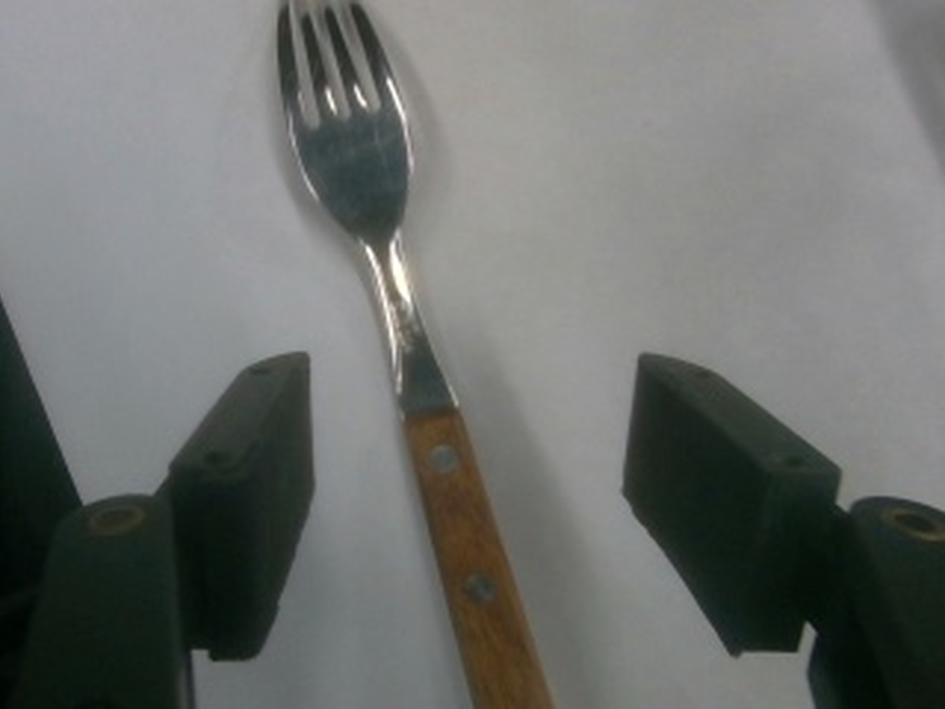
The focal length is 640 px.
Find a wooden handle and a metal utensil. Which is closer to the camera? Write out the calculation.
Wooden handle: pixel (476, 577), depth ≈ 11.1 cm
Metal utensil: pixel (341, 96), depth ≈ 14.3 cm
Compare the depths: 11.1 < 14.3
Closer to the camera: wooden handle
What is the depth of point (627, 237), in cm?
15.0
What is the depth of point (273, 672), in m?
0.145
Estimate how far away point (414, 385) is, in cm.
14.2
